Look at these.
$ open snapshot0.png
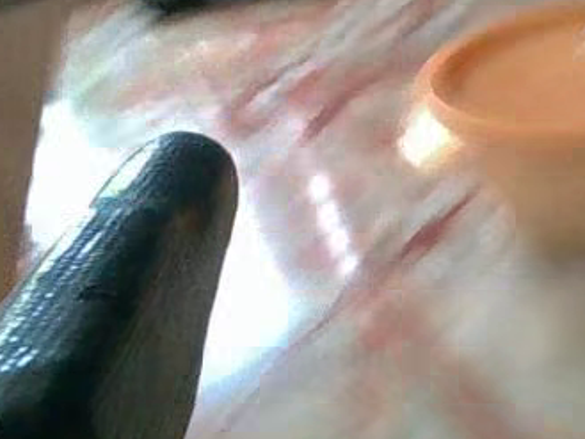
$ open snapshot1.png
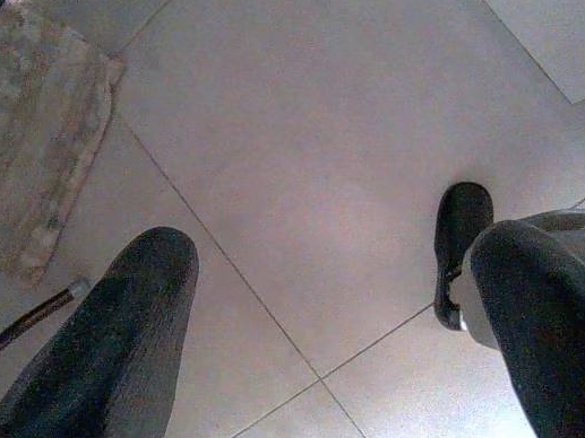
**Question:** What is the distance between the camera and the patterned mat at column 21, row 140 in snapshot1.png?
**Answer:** 66.8cm.

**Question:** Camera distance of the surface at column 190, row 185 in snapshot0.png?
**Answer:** 9.0cm.

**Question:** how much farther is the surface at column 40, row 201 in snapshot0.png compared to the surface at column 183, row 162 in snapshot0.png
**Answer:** 32.7cm.

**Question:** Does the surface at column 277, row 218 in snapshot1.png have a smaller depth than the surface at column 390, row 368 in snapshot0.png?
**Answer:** No.

